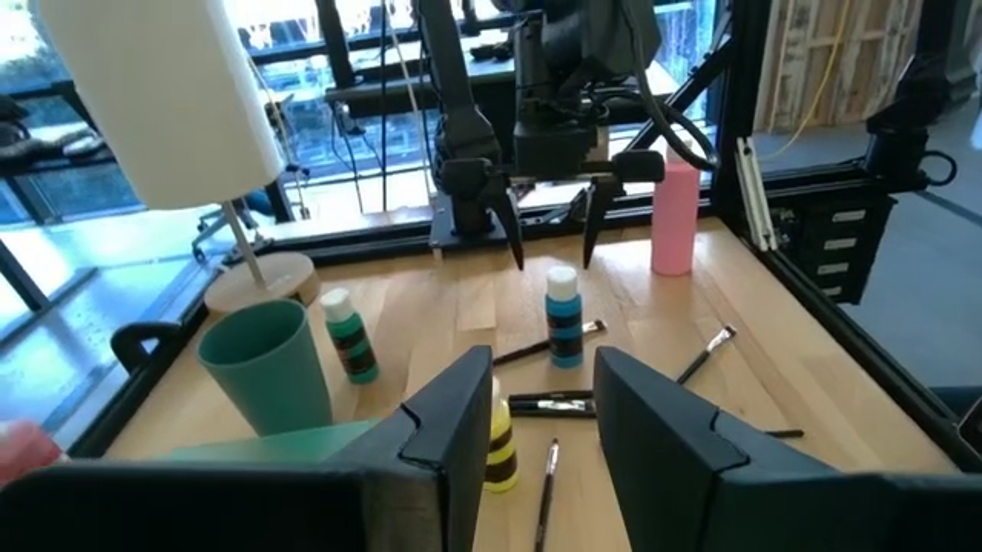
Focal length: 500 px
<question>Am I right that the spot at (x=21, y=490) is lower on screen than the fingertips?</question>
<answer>Yes.</answer>
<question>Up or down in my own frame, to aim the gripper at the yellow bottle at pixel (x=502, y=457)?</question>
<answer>For pointing at the yellow bottle at pixel (x=502, y=457), the required vertical shift in gripper coordinates is down.</answer>
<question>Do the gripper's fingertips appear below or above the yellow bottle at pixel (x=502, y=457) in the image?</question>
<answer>The gripper's fingertips appear above the yellow bottle at pixel (x=502, y=457) in the image.</answer>
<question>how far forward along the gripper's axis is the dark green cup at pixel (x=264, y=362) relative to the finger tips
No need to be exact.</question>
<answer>Estimated 23 centimetres.</answer>
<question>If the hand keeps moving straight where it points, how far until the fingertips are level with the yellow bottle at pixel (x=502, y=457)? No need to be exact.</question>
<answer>Looks like 20 centimetres.</answer>
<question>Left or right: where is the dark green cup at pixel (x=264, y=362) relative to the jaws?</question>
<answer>Looks like left.</answer>
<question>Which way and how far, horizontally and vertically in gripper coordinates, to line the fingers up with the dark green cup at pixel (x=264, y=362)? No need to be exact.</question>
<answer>Move the gripper 18 centimetres to the left and 13 centimetres down.</answer>
